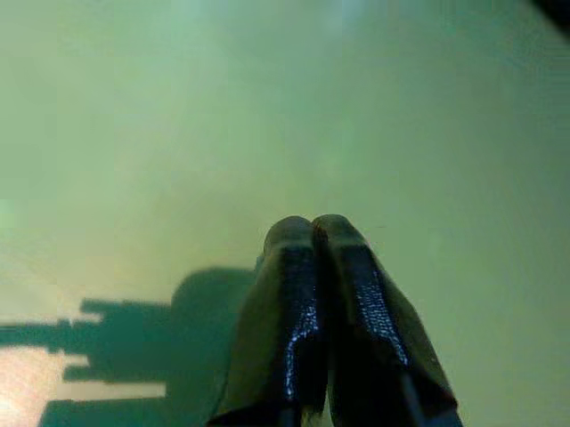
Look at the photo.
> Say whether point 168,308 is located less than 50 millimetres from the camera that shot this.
No
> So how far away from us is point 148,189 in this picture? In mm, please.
Depth: 120 millimetres.
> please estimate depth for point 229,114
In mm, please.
Depth: 149 millimetres.
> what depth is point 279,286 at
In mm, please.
That's 65 millimetres.
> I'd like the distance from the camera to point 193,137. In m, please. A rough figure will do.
About 0.14 metres.
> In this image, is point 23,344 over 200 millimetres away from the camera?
No
